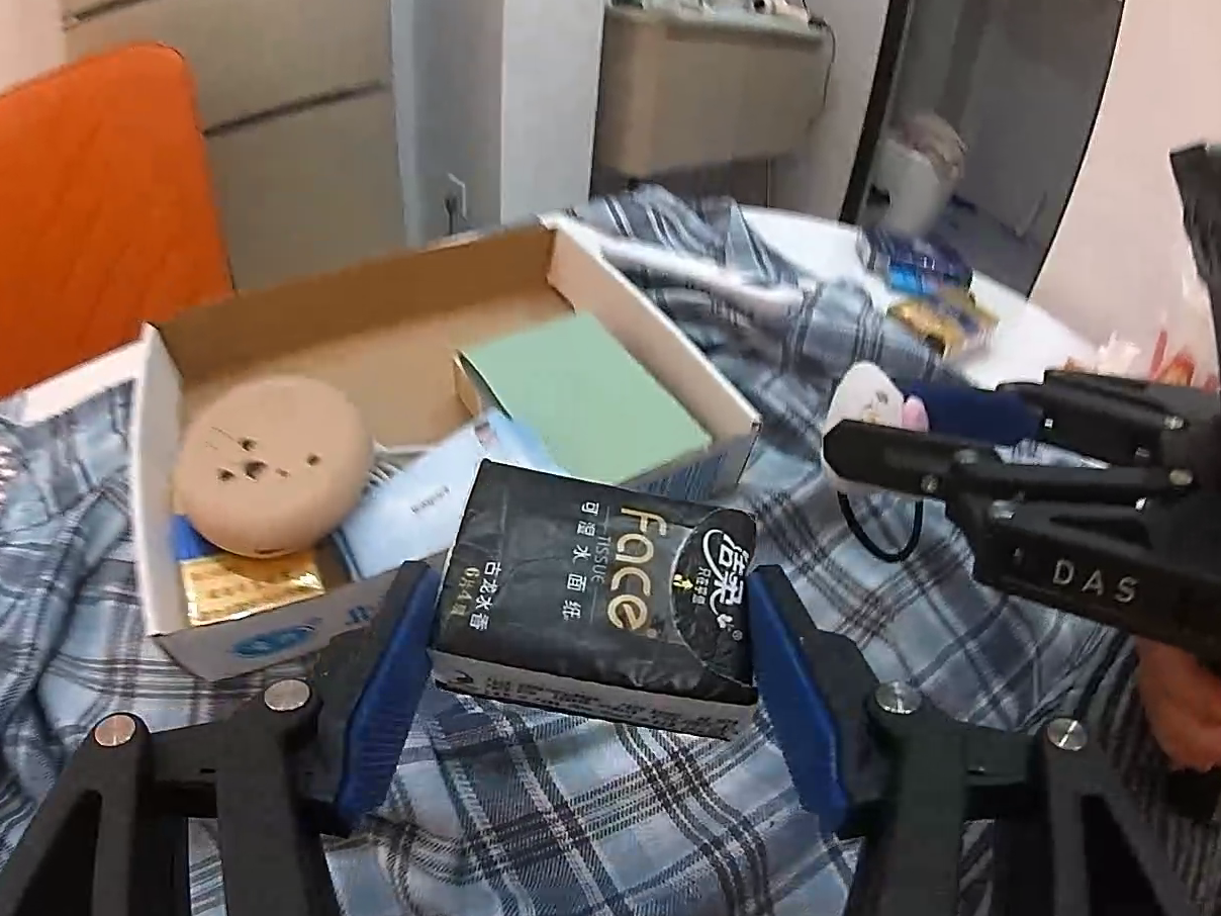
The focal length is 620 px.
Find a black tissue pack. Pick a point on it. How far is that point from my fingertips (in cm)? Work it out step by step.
Where the fingertips would meet: pixel (584, 575), depth ≈ 13.1 cm
Black tissue pack: pixel (585, 599), depth ≈ 10.7 cm
Ahead = object depth − fingertip depth = 10.7 − 13.1 = -2.4 cm
Right of the fingertips ≈ 0.0 cm
Down from the fingertips ≈ -0.2 cm
Straight-line distance = √(ahead² + right² + down²) = √((-2.4)² + 0.0² + (-0.2)²) = 2.4 cm
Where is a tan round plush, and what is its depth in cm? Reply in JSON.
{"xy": [276, 462], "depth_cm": 21.0}
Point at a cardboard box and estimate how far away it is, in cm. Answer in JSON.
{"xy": [383, 330], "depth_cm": 32.6}
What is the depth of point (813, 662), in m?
0.08
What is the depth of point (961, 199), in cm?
289.3
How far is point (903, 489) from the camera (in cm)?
15.6
